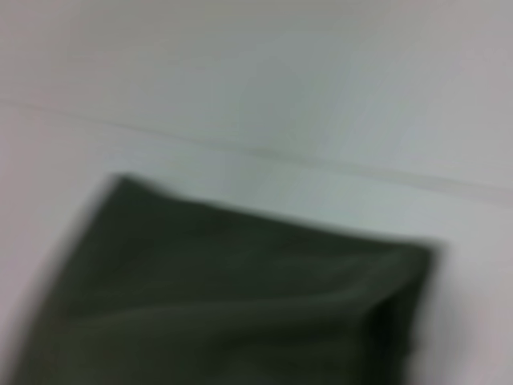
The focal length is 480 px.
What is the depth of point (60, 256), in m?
0.372
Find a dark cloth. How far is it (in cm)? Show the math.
Pixel: (177, 292)
Endpoints: (58, 278), (406, 359)
Size in the image = √((406 - 58)² + (359 - 278)²) = 357 px
Actual size ≈ 24.7 cm
Distance from the camera = focal length · actual size / size in the image = 480 · 24.7 / 357 = 33.2 cm
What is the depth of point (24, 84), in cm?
51.4
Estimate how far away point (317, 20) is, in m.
0.497
